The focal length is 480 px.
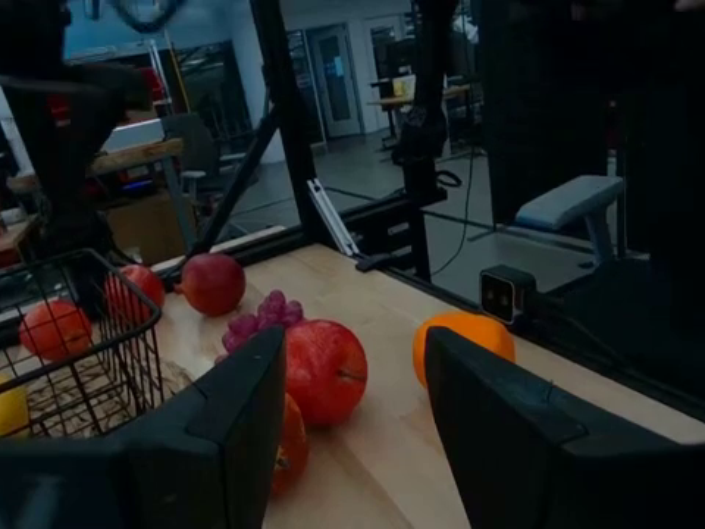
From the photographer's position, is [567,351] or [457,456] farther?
[567,351]

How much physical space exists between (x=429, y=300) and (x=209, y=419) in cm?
51.1

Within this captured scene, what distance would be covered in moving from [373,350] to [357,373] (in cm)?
11.1

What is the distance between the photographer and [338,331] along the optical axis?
1.247 feet

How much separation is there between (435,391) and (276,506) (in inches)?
10.37

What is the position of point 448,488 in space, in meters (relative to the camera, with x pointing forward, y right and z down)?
(0.309, 0.062, 0.145)

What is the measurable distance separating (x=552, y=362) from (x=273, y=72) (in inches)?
22.62

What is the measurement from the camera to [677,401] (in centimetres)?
34.4

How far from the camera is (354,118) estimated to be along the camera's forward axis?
519.4 centimetres

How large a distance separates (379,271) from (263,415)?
1.958ft

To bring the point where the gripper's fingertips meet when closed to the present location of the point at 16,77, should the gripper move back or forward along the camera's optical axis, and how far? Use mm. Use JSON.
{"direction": "forward", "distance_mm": 227}

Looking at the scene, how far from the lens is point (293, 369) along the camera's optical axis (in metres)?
0.358

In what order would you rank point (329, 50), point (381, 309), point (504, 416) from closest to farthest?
point (504, 416), point (381, 309), point (329, 50)

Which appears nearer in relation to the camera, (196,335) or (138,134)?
(196,335)

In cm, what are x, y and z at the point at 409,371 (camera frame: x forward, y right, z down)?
(44.0, 5.1, 9.8)

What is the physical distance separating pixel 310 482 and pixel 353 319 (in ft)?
0.779

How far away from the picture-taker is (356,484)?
12.99 inches

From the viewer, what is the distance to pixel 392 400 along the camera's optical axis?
1.341ft

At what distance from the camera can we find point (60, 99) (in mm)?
357

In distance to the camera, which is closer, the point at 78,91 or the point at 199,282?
the point at 78,91

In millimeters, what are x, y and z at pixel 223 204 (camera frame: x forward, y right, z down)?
(758, -208, -96)

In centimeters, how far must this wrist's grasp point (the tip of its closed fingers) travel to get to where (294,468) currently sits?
24.7

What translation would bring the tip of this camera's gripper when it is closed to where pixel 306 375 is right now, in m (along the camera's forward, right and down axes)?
(0.242, -0.038, 0.062)

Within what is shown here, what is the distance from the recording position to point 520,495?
2.74 inches

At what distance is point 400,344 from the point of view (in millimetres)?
482

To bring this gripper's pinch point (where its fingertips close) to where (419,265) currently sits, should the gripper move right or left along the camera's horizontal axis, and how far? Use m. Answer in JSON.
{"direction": "right", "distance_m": 0.123}

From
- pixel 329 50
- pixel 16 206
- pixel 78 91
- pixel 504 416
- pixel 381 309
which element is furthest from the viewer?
pixel 329 50
